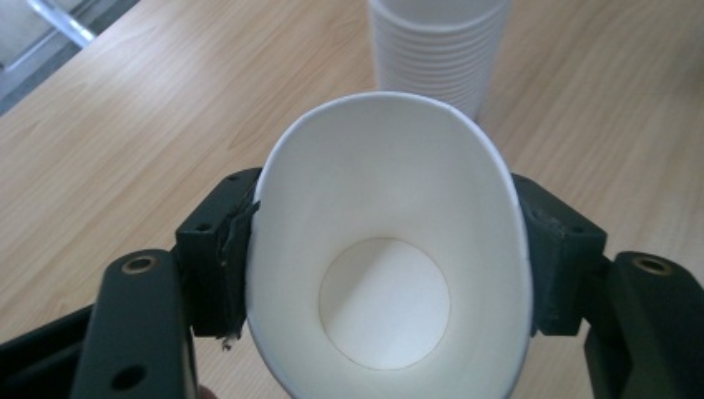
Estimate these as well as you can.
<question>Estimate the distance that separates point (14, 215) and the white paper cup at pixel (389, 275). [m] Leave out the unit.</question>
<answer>0.310</answer>
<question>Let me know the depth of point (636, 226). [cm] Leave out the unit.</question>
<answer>21.1</answer>
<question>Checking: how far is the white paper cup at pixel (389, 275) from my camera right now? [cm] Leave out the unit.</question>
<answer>14.0</answer>
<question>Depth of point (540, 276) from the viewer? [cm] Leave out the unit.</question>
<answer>7.9</answer>
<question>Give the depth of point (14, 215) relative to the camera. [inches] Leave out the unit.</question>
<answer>10.9</answer>
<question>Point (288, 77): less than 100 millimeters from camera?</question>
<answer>No.</answer>
